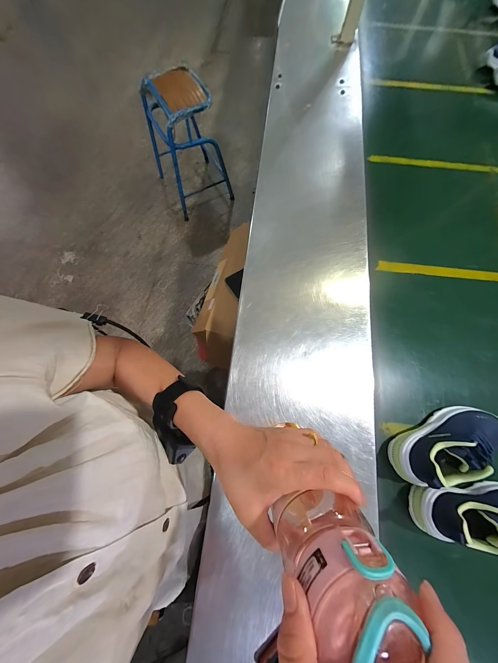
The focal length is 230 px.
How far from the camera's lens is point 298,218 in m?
0.534

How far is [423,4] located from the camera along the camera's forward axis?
125.5cm

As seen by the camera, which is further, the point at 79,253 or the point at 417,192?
the point at 79,253

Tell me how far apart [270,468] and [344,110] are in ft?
2.969

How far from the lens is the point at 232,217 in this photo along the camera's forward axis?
4.472 ft

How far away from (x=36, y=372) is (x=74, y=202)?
167.9 centimetres

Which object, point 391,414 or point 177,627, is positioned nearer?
point 391,414

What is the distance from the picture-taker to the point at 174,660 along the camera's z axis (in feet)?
2.451

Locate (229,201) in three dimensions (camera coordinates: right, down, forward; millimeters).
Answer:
(-117, -796, 1392)

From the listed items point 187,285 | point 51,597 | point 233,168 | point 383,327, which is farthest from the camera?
point 233,168

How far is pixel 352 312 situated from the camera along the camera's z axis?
1.498 feet

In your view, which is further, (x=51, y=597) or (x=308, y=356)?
(x=308, y=356)

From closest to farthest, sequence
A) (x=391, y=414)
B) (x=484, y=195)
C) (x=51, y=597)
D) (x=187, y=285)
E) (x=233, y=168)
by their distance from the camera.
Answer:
(x=51, y=597) → (x=391, y=414) → (x=484, y=195) → (x=187, y=285) → (x=233, y=168)

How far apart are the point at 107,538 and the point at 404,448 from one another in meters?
0.424

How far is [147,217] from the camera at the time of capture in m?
1.324

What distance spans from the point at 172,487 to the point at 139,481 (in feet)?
0.277

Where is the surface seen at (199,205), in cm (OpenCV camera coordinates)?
(-29.9, -75.7, 137.0)

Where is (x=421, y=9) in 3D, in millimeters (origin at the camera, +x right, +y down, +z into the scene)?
(970, -1809, 1278)

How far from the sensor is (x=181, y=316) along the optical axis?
1.167 meters

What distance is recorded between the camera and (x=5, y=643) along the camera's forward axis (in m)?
0.132

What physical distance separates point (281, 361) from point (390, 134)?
0.948 m

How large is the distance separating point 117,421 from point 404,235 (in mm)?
1197

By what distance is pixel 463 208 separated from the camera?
837 millimetres
